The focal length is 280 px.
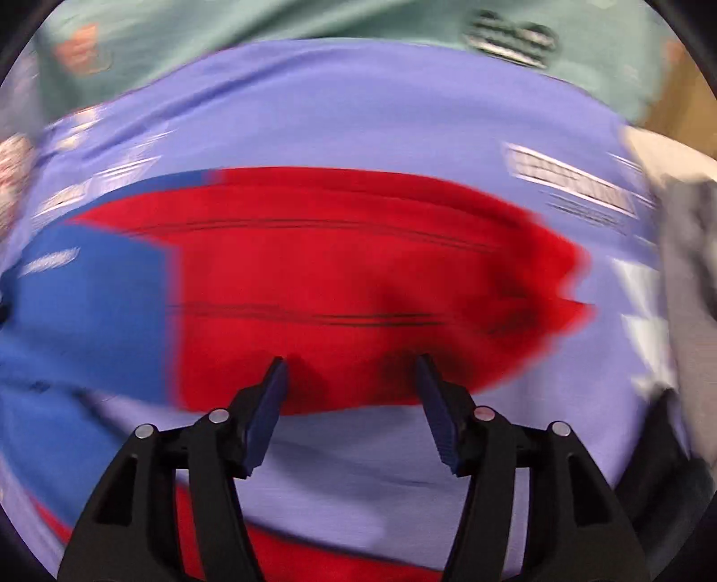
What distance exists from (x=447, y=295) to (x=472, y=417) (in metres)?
0.08

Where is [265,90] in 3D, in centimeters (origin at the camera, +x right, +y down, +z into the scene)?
(-9.4, -21.4, 22.3)

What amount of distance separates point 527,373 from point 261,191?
0.20 meters

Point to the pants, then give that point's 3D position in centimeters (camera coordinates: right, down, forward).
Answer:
(350,278), at (-0.3, -0.8, 14.6)

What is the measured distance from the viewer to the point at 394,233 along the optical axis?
6.14 inches

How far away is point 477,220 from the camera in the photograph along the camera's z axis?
0.524ft

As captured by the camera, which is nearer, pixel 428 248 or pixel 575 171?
pixel 428 248

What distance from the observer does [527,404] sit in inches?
5.10

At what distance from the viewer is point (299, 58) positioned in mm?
226

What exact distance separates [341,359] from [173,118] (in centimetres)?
32.9

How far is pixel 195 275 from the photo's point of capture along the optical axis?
149 mm

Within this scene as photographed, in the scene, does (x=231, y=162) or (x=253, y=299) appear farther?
(x=231, y=162)

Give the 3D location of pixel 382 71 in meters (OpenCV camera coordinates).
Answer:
(0.029, -0.237, 0.224)

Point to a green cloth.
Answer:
(268, 32)

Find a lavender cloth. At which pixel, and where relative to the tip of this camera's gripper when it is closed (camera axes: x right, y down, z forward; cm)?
(358, 130), offset (0.2, -17.2, 7.3)

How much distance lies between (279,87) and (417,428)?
0.32 metres

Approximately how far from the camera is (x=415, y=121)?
20.8cm

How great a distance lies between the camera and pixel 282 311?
14.1 centimetres

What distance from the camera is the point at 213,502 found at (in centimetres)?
4.2

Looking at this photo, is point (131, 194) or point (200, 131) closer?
point (131, 194)
